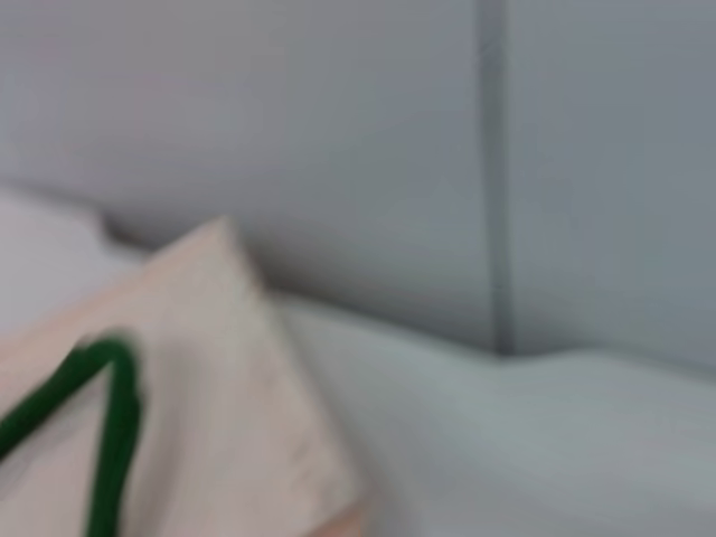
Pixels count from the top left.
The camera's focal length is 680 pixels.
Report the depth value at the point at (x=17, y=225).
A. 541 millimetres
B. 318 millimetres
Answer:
A. 541 millimetres
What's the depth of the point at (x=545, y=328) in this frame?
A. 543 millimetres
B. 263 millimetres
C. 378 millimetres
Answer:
C. 378 millimetres
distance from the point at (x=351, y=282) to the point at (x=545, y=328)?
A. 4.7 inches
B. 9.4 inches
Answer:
A. 4.7 inches
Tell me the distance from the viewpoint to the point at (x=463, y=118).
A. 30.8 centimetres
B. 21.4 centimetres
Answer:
A. 30.8 centimetres
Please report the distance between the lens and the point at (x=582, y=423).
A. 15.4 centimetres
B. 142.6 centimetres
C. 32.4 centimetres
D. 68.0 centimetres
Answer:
C. 32.4 centimetres
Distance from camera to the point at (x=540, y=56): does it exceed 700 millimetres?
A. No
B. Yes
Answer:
A. No
